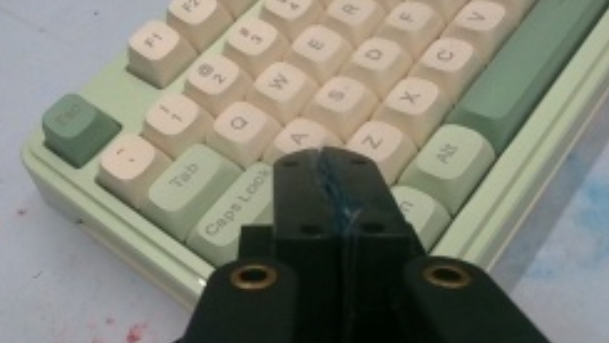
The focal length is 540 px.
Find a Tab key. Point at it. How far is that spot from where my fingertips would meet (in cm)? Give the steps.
Where the fingertips would meet: at (315, 208), depth ≈ 10.8 cm
Tab key: at (177, 180), depth ≈ 15.2 cm
Forward = object depth − fingertip depth = 15.2 − 10.8 = 4.4 cm
Right of the fingertips ≈ -3.7 cm
Down from the fingertips ≈ -1.0 cm
Straight-line distance = √(forward² + right² + down²) = √(4.4² + (-3.7)² + (-1.0)²) = 5.8 cm
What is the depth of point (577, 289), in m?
0.146
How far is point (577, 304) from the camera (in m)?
0.144
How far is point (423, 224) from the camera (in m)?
0.134
